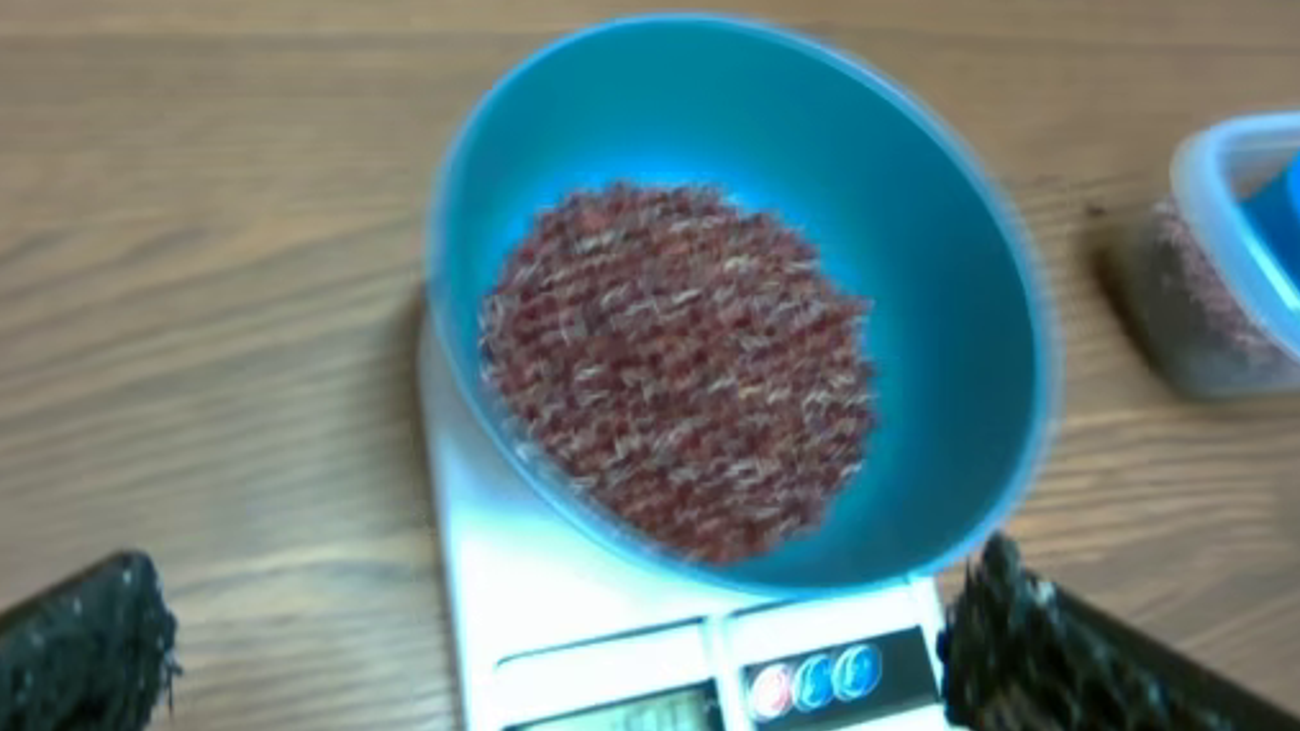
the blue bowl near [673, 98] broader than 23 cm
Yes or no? no
